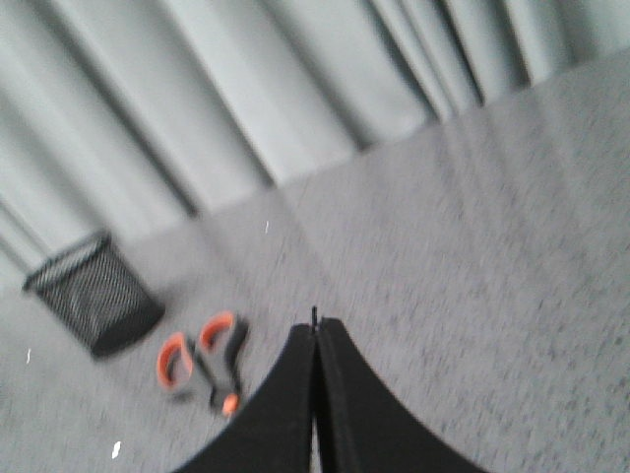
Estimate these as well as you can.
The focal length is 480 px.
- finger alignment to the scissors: 92 mm left; 153 mm down
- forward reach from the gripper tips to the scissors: 201 mm
